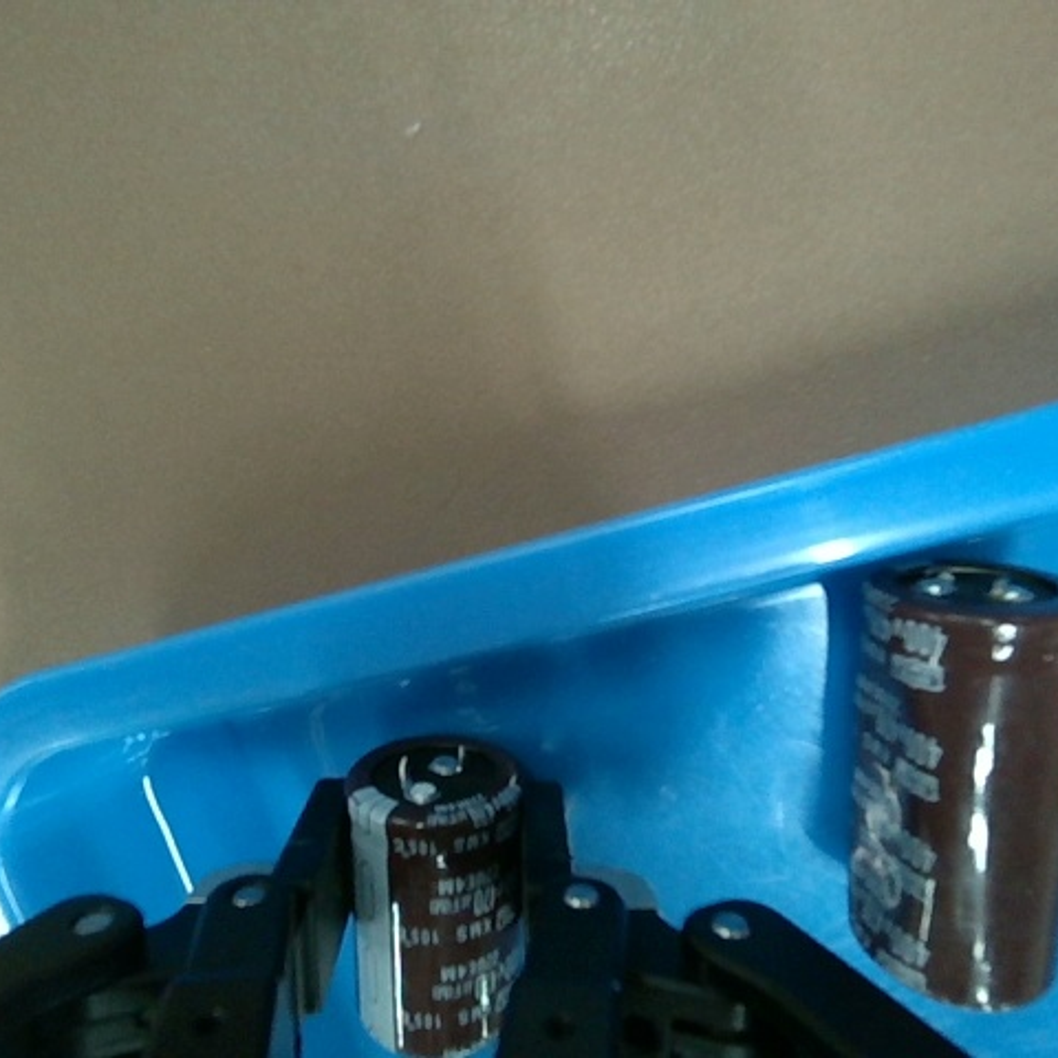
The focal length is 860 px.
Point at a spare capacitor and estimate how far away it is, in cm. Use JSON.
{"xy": [970, 772], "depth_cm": 12.0}
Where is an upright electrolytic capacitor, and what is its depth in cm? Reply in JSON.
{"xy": [430, 884], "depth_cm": 13.0}
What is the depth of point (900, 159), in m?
0.127
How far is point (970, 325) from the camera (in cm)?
13.1
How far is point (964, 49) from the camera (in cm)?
12.2
